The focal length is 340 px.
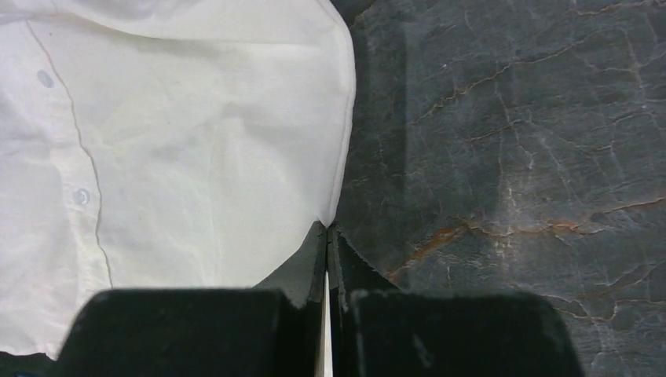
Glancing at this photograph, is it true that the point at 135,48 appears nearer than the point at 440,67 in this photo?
No

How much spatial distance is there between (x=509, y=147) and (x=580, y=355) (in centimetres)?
9.8

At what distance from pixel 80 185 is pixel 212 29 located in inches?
6.31

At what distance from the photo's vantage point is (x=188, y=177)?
0.709ft

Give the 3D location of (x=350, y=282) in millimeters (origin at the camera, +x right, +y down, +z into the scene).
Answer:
(5, 22, 81)

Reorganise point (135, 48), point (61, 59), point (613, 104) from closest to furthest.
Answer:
point (613, 104), point (135, 48), point (61, 59)

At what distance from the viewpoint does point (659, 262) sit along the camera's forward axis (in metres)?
0.135

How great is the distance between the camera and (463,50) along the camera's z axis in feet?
0.494

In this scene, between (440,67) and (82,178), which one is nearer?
(440,67)

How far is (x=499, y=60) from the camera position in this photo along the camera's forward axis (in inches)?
5.74

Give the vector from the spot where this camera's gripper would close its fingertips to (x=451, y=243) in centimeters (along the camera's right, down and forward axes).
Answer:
(6.0, 0.9, 1.5)

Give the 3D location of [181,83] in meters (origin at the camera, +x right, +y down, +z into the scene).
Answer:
(-0.091, -0.064, 0.205)

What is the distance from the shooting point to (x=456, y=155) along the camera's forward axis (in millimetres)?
158

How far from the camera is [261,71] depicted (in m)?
0.186

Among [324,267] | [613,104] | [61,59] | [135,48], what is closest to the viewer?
[324,267]

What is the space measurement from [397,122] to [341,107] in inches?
1.16

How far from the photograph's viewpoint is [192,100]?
0.670 ft

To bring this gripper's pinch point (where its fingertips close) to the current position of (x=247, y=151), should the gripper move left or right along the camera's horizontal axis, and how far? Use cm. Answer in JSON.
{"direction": "left", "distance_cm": 4.7}

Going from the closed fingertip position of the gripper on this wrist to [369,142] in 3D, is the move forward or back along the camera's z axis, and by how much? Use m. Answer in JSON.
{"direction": "forward", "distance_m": 0.023}

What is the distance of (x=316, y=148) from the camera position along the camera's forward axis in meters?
0.183

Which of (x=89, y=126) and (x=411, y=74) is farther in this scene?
(x=89, y=126)

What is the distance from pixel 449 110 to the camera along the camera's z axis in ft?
0.513

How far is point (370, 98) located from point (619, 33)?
3.96 inches

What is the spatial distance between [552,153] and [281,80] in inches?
5.29

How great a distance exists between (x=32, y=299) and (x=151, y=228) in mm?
157

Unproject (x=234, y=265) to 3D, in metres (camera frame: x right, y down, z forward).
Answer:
(-0.061, 0.048, 0.215)

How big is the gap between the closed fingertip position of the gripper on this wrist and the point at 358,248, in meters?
0.040
